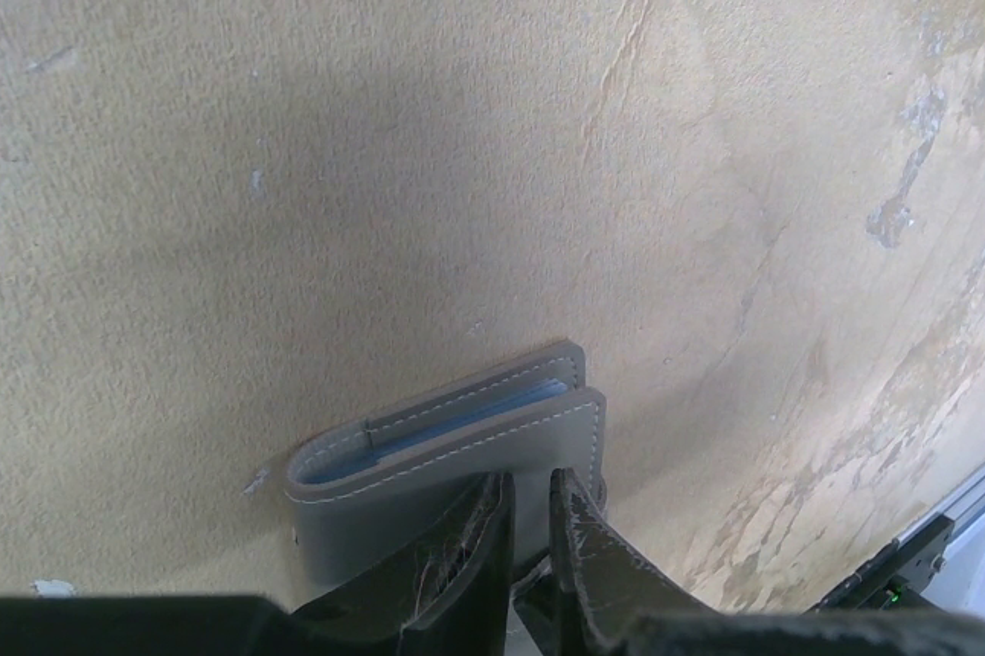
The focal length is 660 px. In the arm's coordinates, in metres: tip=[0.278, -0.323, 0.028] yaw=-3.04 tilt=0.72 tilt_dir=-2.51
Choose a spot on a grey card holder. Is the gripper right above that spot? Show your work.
Grey card holder: pixel (375, 473)
Going straight down, the gripper lands at: (516, 472)
Error right in the image ≈ -0.031 m
Error up in the image ≈ 0.012 m
Image right, in the arm's axes = (cos(yaw), sin(yaw)) = (cos(-3.04), sin(-3.04)) = (-0.995, -0.101)
Image up, in the arm's axes = (-sin(yaw), cos(yaw)) = (0.101, -0.995)
Move = error right · image right + error up · image up = -0.031 · (-0.995, -0.101) + 0.012 · (0.101, -0.995) = (0.032, -0.009) m
Target = tip + move = (0.278, -0.323) + (0.032, -0.009) = (0.310, -0.332) m
Length of the move = √(0.032² + (-0.009)²) = 0.033 m
Lined up (within 0.02 m)? 0.033 ≥ 0.02, so no
